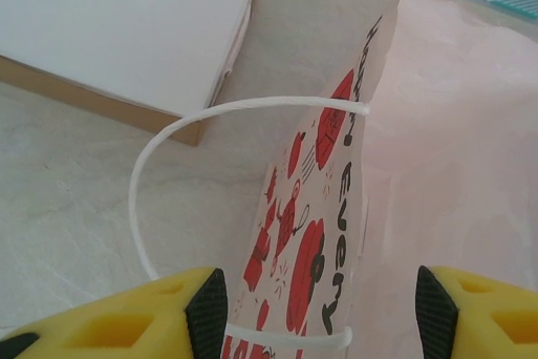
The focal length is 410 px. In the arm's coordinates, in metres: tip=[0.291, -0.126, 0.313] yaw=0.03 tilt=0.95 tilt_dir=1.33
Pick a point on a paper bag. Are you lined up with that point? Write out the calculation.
Paper bag: at (467, 154)
Where the gripper would land, going straight down: (196, 320)
Error right in the image: about 0.150 m
Error up in the image: about 0.098 m
Image right, in the arm's axes = (cos(yaw), sin(yaw)) = (cos(0.03), sin(0.03)) = (1.000, 0.030)
Image up, in the arm's axes = (-sin(yaw), cos(yaw)) = (-0.030, 1.000)
Move = error right * image right + error up * image up = 0.150 * (1.000, 0.030) + 0.098 * (-0.030, 1.000) = (0.147, 0.103) m
New position = tip + move = (0.291, -0.126) + (0.147, 0.103) = (0.438, -0.023) m
Distance to move = sqrt(0.147^2 + 0.103^2) = 0.179 m
Lined up (within 0.02 m)? 0.179 >= 0.02, so no
